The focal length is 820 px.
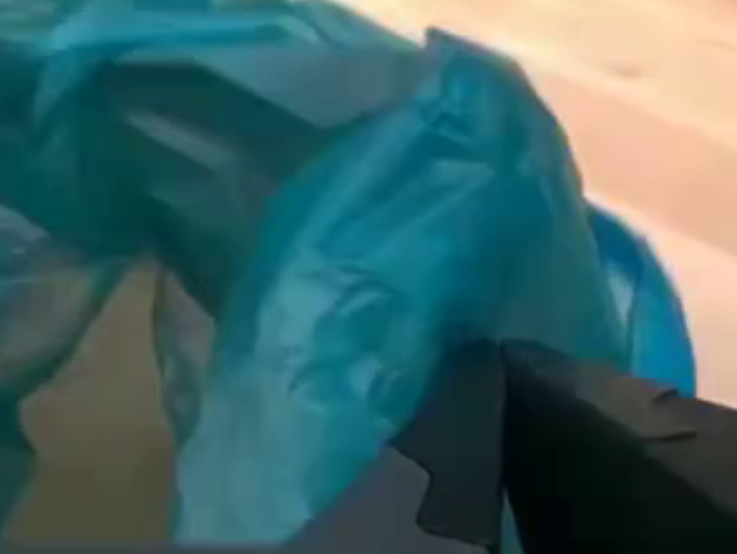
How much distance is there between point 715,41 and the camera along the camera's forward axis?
347 mm

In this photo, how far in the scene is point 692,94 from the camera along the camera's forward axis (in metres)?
0.34

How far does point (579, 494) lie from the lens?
73mm

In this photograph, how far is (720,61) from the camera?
34.3 centimetres

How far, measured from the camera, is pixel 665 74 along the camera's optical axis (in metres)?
0.35

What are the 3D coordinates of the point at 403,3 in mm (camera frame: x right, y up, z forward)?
(19, 145, 424)

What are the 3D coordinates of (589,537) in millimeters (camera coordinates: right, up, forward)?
(19, -22, 70)

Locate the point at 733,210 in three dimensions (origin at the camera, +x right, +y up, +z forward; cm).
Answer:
(14.9, 2.7, 32.3)

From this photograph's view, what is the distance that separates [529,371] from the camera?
86mm

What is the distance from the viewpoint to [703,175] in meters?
0.33

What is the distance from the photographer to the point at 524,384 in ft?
0.28

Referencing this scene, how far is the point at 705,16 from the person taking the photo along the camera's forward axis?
35.2 cm
